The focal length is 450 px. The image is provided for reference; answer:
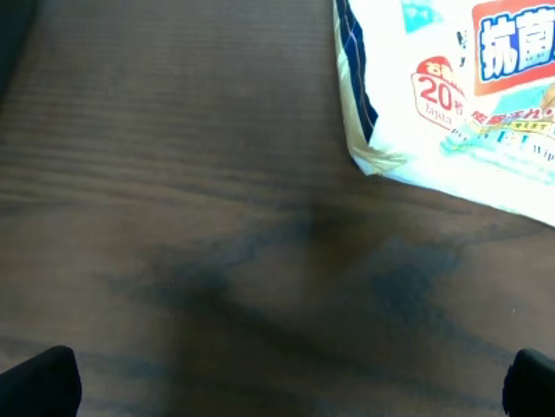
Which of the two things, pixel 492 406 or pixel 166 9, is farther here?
pixel 166 9

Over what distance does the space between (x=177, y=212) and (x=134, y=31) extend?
0.113 m

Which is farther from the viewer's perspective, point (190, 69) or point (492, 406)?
point (190, 69)

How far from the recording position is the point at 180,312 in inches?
7.34

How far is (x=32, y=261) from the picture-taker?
19.8 cm

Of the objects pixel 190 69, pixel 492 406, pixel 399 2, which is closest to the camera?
pixel 492 406

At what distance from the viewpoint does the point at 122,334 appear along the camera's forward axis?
184 millimetres

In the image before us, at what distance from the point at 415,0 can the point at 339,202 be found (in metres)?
0.092

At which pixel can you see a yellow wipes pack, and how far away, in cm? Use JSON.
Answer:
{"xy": [534, 96], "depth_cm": 17.6}

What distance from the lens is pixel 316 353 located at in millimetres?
178

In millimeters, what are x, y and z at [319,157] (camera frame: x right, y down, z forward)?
(20, -24, 212)

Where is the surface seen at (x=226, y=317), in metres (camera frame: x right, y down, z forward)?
(-0.021, 0.045, 0.185)

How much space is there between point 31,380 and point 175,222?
4.70 inches

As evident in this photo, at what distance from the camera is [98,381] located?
0.177 m

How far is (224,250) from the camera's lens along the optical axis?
7.72 inches

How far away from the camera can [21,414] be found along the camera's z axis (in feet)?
0.271

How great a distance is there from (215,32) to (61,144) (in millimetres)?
99

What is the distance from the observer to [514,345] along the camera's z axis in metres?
0.176
